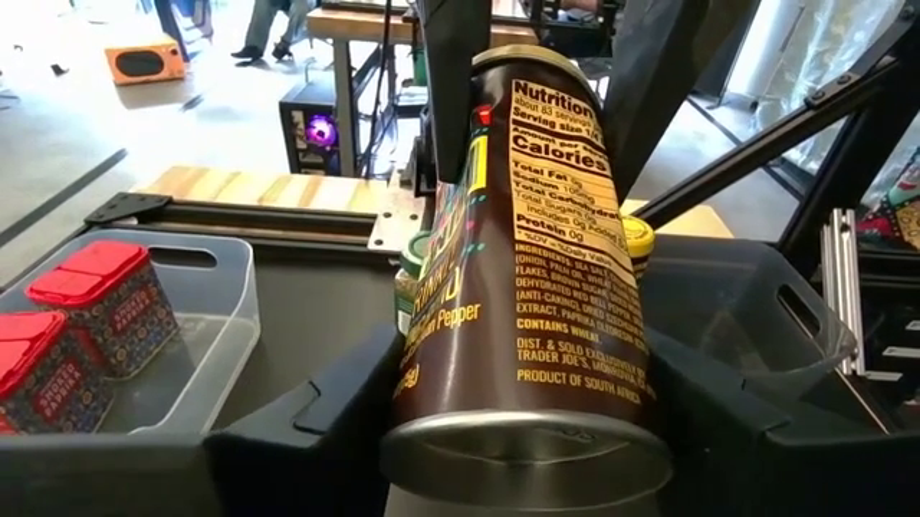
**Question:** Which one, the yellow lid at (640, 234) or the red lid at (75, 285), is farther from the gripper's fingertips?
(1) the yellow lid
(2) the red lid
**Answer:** (2)

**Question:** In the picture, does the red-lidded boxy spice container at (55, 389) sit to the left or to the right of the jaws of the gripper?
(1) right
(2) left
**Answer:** (2)

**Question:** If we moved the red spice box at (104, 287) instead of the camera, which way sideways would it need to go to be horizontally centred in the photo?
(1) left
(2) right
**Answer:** (2)

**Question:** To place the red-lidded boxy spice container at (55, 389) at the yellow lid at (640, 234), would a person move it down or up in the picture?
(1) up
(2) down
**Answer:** (1)

